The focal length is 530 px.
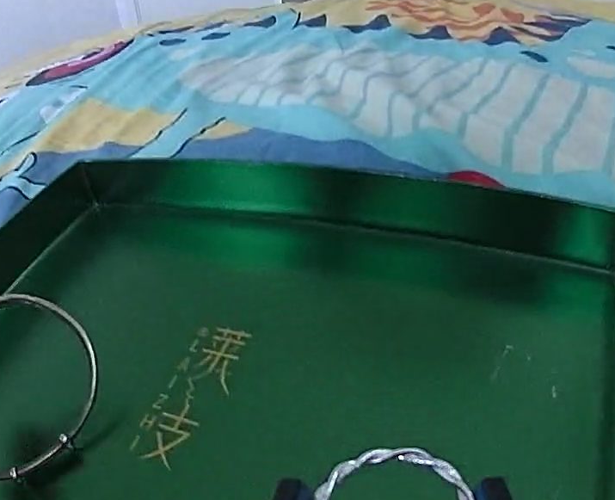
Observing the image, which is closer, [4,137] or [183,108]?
[183,108]

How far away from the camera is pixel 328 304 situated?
0.211m

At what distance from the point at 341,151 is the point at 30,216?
18.0 cm

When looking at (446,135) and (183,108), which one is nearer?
(446,135)

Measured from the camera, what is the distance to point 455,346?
0.184 m

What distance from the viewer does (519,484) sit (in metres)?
0.136

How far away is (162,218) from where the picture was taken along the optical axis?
283 mm

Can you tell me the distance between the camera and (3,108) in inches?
24.54

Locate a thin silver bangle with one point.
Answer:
(14,387)

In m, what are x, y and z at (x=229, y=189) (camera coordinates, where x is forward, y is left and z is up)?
(0.264, 0.040, 0.031)

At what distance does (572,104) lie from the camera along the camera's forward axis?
0.343m

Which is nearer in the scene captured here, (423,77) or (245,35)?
(423,77)

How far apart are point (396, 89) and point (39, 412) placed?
30.5cm

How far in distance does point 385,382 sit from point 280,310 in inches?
2.21

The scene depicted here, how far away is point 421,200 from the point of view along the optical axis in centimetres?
22.4

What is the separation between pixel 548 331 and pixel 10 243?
0.873 feet

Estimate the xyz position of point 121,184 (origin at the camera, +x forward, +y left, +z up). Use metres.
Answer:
(0.293, 0.108, 0.041)

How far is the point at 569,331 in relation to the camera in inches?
7.10
